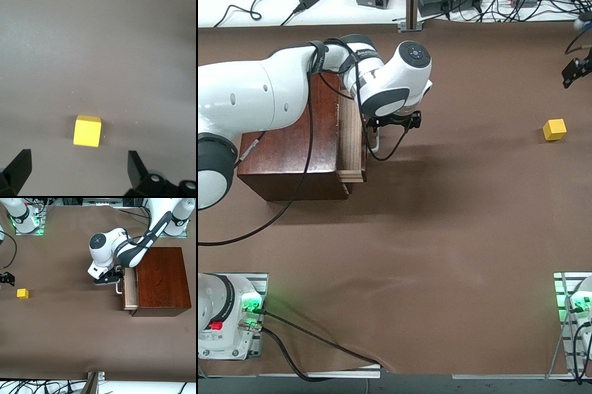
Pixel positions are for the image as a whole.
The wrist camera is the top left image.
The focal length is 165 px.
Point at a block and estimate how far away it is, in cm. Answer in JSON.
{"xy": [87, 130], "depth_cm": 31.8}
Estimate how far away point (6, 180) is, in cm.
10.8
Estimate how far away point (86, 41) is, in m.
0.349
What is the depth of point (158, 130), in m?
0.363
